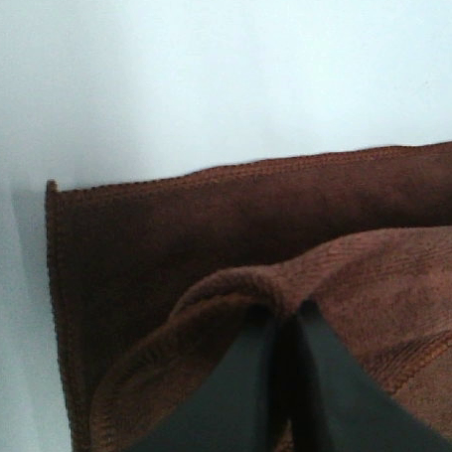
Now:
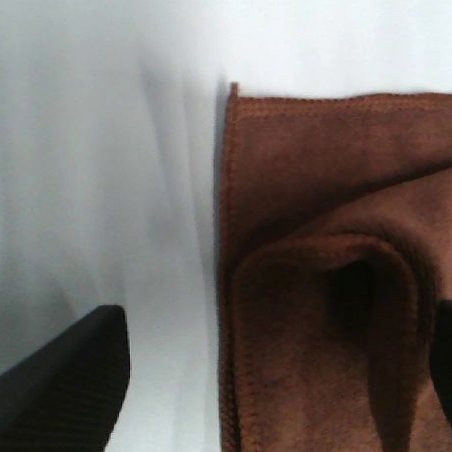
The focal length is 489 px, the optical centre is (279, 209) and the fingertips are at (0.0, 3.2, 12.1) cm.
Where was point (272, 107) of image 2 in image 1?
[102, 195]
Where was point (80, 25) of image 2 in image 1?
out of view
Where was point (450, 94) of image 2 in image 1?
[287, 158]
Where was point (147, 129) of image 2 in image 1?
out of view
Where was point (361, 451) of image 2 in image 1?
out of view
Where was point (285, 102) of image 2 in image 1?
[116, 188]
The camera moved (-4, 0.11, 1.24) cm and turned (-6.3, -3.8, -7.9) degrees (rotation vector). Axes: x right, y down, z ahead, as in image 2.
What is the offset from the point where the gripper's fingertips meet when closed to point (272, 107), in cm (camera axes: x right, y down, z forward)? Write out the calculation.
Match in image 1: (102, 195)
Lens distortion: small
Without the rotation = (102, 195) rotated by (6.3, 3.8, 7.9) degrees = (143, 120)
Parallax in x = 143 - 272 = -129 px
Pixels from centre = 143 - 279 = -136 px
Depth = (focal length * move right - pixels from centre * move ahead) / parallax = (489 * (-4) - (-136) * 1.24) / (-129) = (-1956 - (-168.64)) / (-129) = -1787.36 / (-129) = 13.9 cm
Right of the camera = (x - centre x) * depth / focal length = (272 - 279) * 13.9 / 489 = -0.2 cm
Down from the camera = (y - centre y) * depth / focal length = (107 - 209) * 13.9 / 489 = -2.9 cm
Offset = (right, down, depth) - fingertips = (-0.2, -2.9, 13.9) - (0.0, 3.2, 12.1) = (-0.2, -6.1, 1.8) cm
Between the fingers? no
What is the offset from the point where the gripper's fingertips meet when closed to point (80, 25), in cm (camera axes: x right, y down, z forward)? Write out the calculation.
Match in image 1: out of view, so can't triangulate
Estimated depth: about 12.1 cm
Right of the camera = (x - centre x) * depth / focal length = (80 - 279) * 12.1 / 489 = -4.9 cm
Down from the camera = (y - centre y) * depth / focal length = (25 - 209) * 12.1 / 489 = -4.6 cm
Offset = (right, down, depth) - fingertips = (-4.9, -4.6, 12.1) - (0.0, 3.2, 12.1) = (-4.9, -7.8, 0.0) cm
Between the fingers? no
